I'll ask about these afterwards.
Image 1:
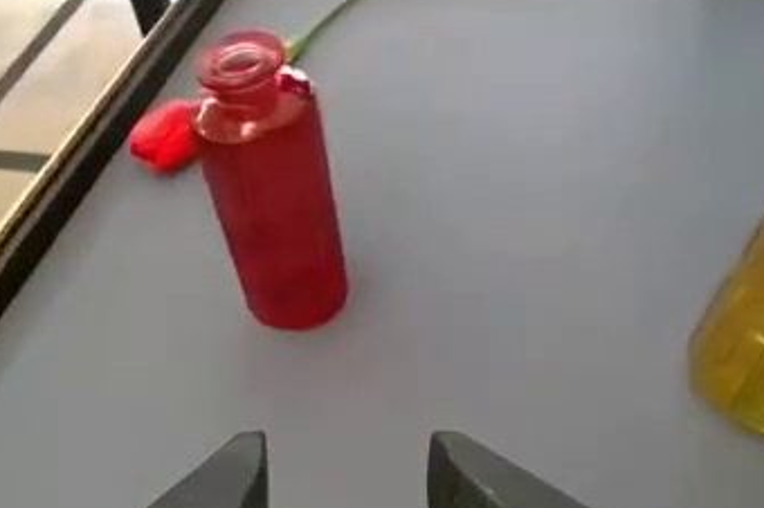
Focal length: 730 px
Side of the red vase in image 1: left.
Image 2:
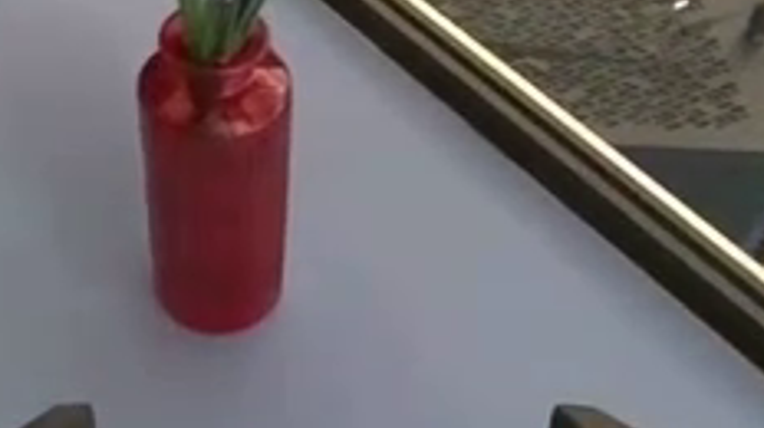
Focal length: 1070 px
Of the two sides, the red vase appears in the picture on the left.
